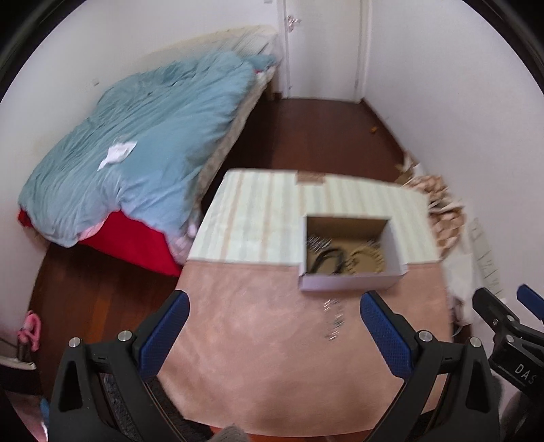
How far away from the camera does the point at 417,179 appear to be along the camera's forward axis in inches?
31.28

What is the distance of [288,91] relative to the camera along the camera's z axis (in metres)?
2.051

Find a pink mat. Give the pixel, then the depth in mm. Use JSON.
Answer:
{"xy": [272, 367], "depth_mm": 289}

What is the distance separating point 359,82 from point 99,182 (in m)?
2.564

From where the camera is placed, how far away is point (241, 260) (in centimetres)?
41.1

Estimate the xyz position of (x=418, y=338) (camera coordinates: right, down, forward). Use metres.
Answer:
(0.059, 0.044, 0.061)

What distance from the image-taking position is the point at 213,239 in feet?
1.455

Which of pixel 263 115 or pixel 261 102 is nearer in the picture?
pixel 263 115

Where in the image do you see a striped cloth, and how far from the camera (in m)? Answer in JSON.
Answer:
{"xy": [258, 211], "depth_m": 0.482}

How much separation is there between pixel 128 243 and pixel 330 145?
4.706ft

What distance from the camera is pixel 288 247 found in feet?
1.383

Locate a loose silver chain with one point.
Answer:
(333,318)

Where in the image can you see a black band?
(328, 260)

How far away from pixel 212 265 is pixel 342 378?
0.324 meters

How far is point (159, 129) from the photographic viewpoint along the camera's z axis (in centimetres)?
47.8

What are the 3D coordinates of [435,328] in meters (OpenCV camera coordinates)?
(0.324, 0.195, 0.288)

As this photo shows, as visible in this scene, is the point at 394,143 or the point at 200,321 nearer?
the point at 200,321

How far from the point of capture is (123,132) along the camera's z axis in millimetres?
643

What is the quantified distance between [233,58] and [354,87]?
1489 mm

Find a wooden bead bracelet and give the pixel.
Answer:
(368, 260)

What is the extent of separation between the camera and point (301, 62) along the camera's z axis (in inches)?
67.51

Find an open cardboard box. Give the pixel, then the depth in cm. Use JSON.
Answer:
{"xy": [352, 281], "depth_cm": 32.1}
